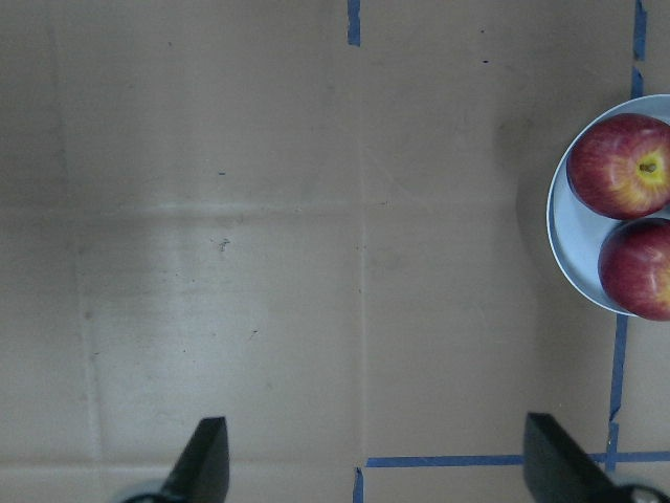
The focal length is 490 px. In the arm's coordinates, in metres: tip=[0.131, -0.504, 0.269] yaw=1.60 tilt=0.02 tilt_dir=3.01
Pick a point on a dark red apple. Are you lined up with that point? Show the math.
Dark red apple: at (620, 157)
Spot straight below the gripper: (352, 294)
Gap right in the image ~ 0.188 m
Gap up in the image ~ 0.106 m
Image right, in the arm's axes = (cos(yaw), sin(yaw)) = (cos(1.60), sin(1.60)) = (-0.029, 1.000)
Image up, in the arm's axes = (-sin(yaw), cos(yaw)) = (-1.000, -0.029)
Move = gap right * image right + gap up * image up = 0.188 * (-0.029, 1.000) + 0.106 * (-1.000, -0.029) = (-0.111, 0.185) m
Target = tip + move = (0.131, -0.504) + (-0.111, 0.185) = (0.020, -0.319) m
Length of the move = sqrt((-0.111)**2 + 0.185**2) = 0.216 m
Lined up (within 0.02 m)? 0.216 >= 0.02, so no
